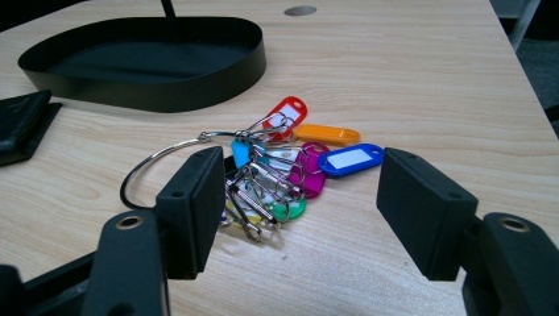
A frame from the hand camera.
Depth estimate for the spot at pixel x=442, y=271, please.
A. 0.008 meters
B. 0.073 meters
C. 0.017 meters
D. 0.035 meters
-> B. 0.073 meters
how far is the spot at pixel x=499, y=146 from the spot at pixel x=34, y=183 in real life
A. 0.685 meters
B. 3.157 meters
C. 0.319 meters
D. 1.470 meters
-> C. 0.319 meters
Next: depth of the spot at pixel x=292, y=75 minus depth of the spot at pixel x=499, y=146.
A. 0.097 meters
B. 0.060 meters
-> A. 0.097 meters
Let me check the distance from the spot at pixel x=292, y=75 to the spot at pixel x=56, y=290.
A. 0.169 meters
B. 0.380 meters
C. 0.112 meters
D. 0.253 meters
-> D. 0.253 meters
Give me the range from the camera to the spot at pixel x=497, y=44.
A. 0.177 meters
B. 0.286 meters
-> B. 0.286 meters
